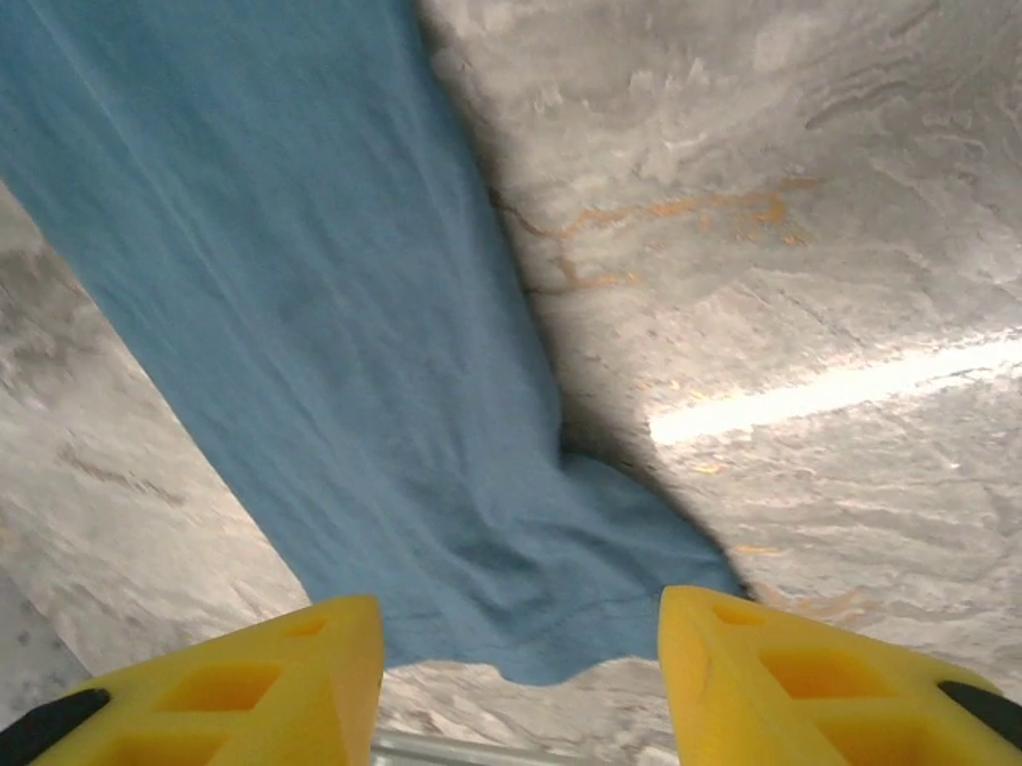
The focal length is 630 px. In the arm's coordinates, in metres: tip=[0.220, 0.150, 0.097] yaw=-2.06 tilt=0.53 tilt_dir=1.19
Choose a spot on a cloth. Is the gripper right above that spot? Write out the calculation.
Cloth: at (249, 174)
Where the gripper would land: (688, 377)
Offset right in the picture ≈ -0.144 m
Offset up in the picture ≈ 0.041 m
Picture right, in the arm's axes = (cos(yaw), sin(yaw)) = (cos(-2.06), sin(-2.06)) = (-0.470, -0.883)
Picture up, in the arm's axes = (-sin(yaw), cos(yaw)) = (0.883, -0.470)
Move = offset right * picture right + offset up * picture up = -0.144 * (-0.470, -0.883) + 0.041 * (0.883, -0.470) = (0.104, 0.108) m
Target = tip + move = (0.220, 0.150) + (0.104, 0.108) = (0.324, 0.258) m
Length of the move = sqrt(0.104^2 + 0.108^2) = 0.150 m
Lined up (within 0.02 m)? 0.150 >= 0.02, so no
